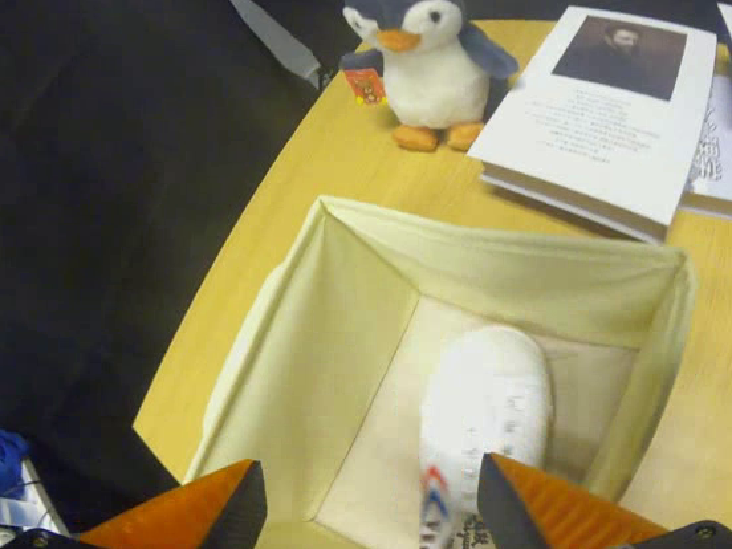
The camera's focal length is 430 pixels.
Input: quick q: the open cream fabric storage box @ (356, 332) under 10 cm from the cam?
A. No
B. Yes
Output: A. No
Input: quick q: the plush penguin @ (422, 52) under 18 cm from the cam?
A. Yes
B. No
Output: B. No
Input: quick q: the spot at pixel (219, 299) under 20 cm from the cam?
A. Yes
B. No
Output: B. No
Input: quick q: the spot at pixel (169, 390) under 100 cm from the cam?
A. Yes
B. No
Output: A. Yes
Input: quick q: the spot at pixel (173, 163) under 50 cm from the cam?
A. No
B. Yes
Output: A. No
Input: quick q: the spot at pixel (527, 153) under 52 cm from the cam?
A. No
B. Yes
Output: B. Yes
